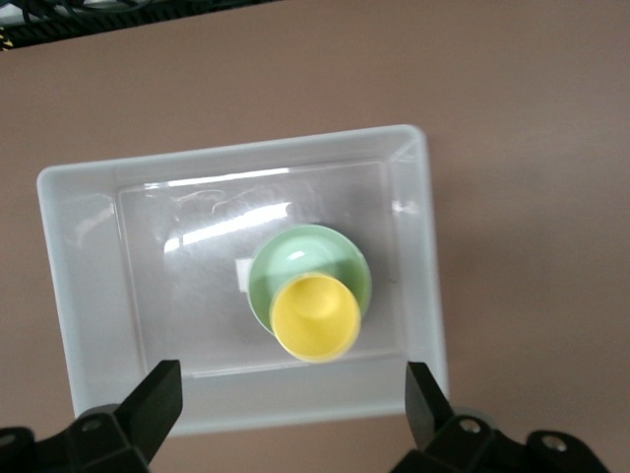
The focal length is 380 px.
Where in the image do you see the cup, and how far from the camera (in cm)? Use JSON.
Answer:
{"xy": [315, 317], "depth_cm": 35.8}

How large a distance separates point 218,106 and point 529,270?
379 mm

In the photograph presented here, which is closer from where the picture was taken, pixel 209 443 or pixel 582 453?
pixel 582 453

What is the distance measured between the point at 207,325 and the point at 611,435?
1.542 feet

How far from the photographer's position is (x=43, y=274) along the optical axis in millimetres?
415

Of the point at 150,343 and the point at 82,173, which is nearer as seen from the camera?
the point at 82,173

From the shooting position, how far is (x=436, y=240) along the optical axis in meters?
0.413

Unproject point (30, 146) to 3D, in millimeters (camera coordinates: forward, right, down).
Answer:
(406, -309, -101)

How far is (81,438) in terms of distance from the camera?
3.91 inches

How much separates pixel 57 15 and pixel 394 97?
35.9 cm

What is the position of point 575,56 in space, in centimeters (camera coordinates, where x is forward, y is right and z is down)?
(39.9, 27.2, -19.4)

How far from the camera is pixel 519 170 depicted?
0.407 m

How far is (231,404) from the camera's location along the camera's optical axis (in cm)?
36.6

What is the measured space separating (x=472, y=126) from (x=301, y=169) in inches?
7.37

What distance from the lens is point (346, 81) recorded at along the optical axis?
0.401 metres

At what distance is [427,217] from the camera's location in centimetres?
31.5

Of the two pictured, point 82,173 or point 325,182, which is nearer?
point 82,173

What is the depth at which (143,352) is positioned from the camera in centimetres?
42.0
